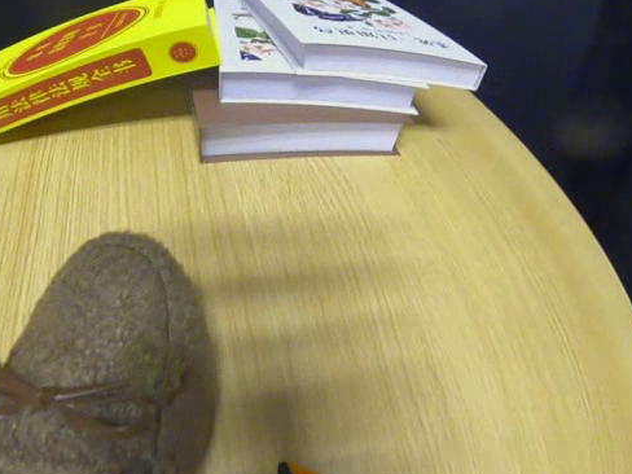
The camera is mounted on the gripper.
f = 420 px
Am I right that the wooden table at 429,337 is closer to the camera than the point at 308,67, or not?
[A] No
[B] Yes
B
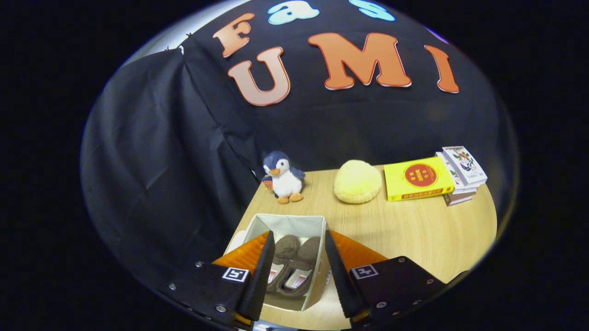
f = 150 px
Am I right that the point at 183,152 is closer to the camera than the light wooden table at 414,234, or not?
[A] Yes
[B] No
B
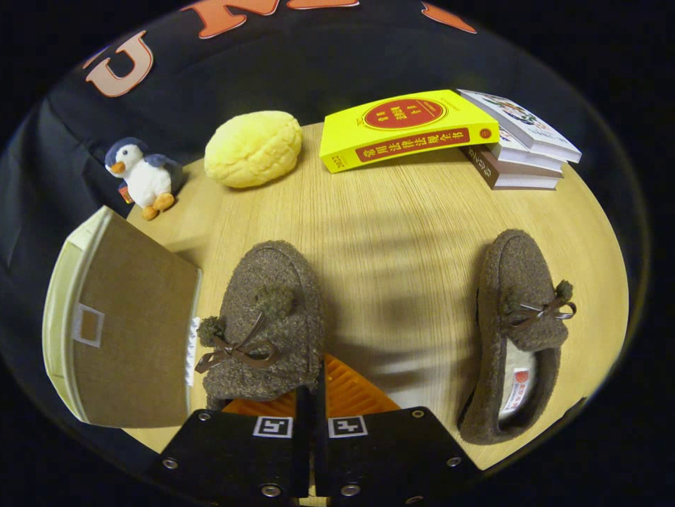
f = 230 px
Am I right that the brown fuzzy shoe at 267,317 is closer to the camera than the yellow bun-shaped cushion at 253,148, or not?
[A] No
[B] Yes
B
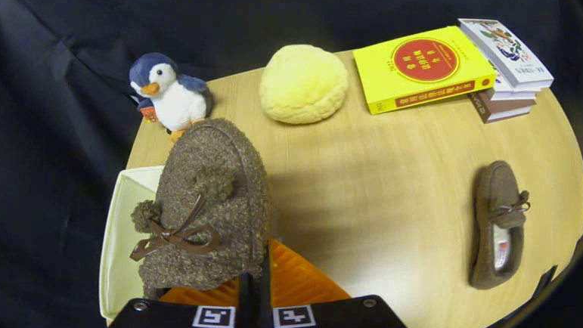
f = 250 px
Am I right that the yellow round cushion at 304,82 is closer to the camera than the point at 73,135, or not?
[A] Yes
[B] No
A
